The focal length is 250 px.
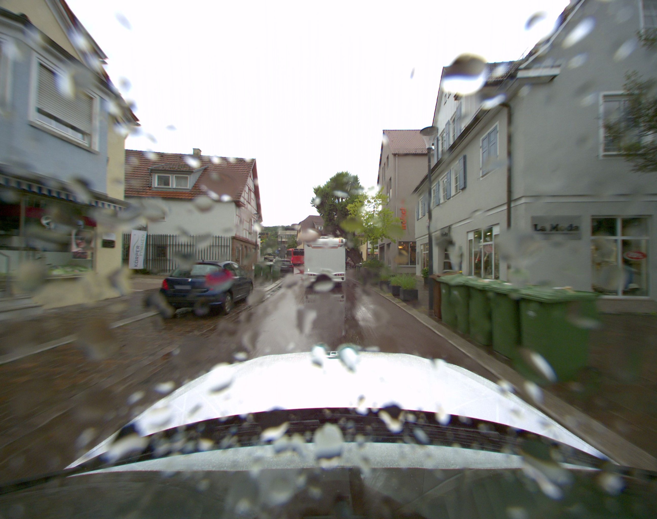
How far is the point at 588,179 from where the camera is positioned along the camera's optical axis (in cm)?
653

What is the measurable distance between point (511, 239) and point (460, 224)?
3.62 meters

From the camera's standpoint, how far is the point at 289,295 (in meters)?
10.1

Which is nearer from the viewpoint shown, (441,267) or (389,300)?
(389,300)

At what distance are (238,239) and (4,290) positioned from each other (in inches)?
568

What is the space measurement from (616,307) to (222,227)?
20.6 metres

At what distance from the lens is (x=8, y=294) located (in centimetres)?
584

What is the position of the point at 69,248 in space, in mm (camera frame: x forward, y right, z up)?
(8451, -9074, 319)

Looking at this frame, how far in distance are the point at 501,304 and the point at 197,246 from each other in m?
19.7

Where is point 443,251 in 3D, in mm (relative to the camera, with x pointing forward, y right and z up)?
(13722, 6159, 347)

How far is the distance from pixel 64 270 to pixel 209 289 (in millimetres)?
4320

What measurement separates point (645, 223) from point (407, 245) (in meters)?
22.1

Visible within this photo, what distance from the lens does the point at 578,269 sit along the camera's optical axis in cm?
660

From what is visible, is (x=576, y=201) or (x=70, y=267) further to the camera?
(x=70, y=267)

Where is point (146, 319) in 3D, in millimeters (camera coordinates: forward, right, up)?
(6057, -4596, -1498)

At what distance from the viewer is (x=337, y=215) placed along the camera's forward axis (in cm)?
2579

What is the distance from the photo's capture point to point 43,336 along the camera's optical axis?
6364 millimetres

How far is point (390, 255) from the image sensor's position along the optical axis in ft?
89.1

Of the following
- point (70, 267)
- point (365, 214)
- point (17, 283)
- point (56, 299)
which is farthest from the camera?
point (365, 214)

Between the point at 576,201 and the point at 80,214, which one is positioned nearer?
the point at 576,201

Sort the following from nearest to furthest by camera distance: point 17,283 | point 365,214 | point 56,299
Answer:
point 17,283, point 56,299, point 365,214

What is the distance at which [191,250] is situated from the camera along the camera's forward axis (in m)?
18.5

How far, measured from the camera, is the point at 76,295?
7252 millimetres
